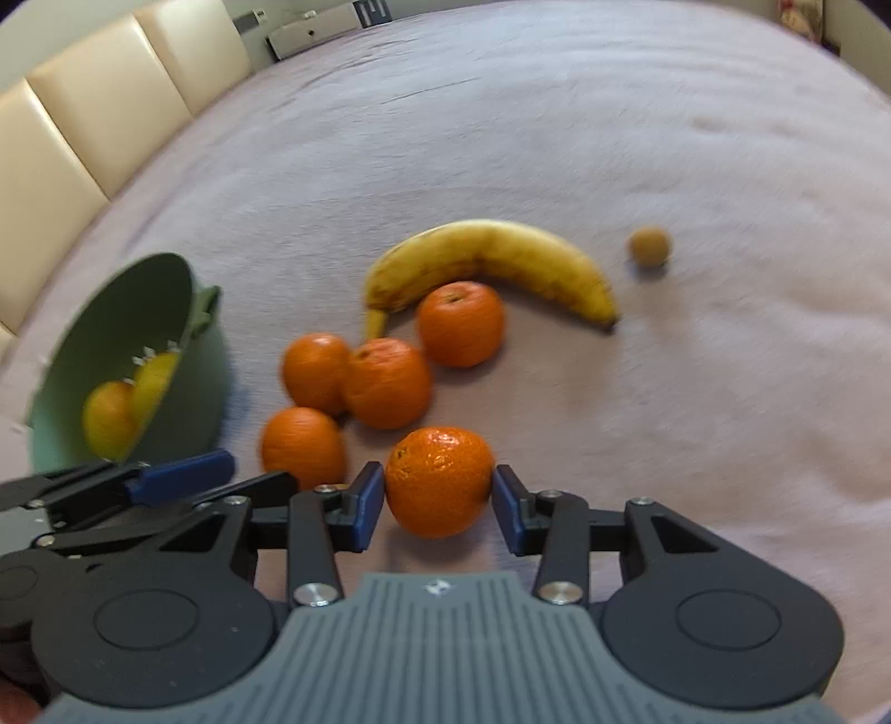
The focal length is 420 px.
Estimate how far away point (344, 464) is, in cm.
20.3
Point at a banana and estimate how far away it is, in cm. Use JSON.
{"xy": [490, 261], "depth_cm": 22.9}
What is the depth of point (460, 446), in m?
0.142
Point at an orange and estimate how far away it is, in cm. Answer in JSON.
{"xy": [439, 480], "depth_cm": 13.6}
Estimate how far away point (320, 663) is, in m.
0.041
